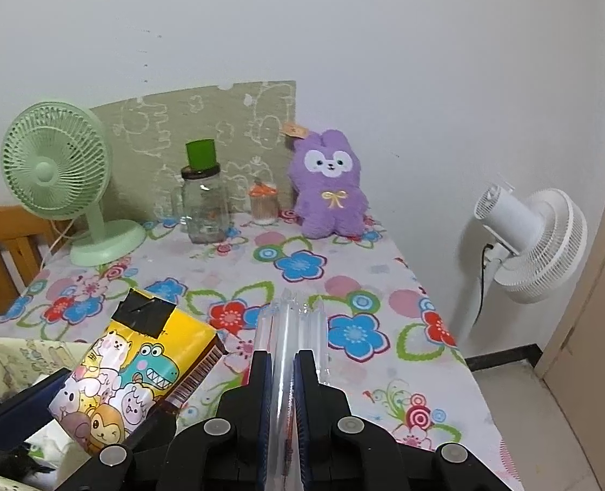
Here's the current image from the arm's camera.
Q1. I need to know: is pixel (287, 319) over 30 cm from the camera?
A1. No.

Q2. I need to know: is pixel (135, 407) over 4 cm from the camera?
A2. Yes.

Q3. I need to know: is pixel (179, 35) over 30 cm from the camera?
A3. Yes.

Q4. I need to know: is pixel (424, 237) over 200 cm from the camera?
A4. No.

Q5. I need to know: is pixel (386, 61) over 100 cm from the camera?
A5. No.

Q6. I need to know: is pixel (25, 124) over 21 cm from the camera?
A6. Yes.

